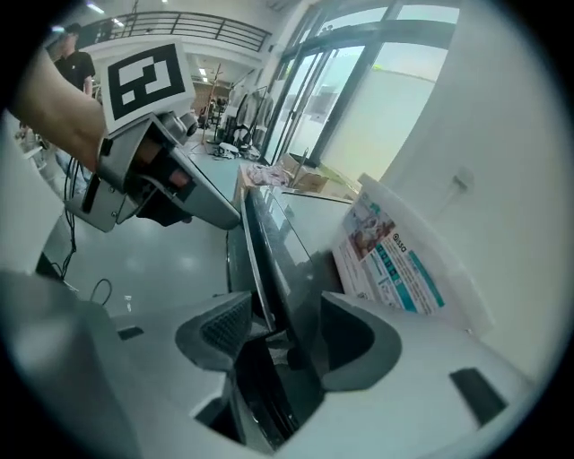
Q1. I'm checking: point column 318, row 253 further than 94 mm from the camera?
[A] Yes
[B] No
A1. A

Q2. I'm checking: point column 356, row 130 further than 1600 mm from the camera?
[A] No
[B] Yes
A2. A

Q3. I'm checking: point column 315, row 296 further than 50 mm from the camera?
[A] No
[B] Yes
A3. B

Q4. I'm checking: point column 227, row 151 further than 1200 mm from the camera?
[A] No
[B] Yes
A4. B

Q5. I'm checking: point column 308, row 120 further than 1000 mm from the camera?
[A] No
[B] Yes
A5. B

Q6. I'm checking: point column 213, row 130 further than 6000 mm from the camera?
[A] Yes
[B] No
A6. B

